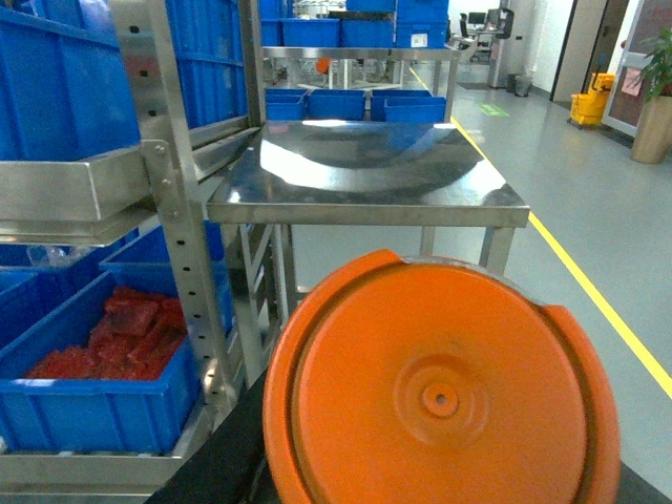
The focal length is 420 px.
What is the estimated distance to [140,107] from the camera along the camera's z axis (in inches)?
21.82

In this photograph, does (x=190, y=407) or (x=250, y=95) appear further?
(x=250, y=95)

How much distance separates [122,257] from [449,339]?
133.9 cm

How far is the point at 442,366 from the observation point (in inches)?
2.71

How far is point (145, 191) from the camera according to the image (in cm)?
59.5

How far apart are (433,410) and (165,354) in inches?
38.86

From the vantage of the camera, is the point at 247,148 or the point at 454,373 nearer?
the point at 454,373

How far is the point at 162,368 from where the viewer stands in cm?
90.9

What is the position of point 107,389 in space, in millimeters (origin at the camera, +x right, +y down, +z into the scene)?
(-399, 215, 710)

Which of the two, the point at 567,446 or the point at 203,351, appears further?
the point at 203,351

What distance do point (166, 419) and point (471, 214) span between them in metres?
0.651

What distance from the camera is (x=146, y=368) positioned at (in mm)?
905

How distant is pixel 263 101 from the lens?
1.175 m

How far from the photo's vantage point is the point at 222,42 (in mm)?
1053

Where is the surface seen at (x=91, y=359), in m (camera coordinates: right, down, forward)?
(-0.539, 0.210, 0.899)

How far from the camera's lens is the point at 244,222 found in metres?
0.722

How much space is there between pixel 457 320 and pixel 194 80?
98.7 cm
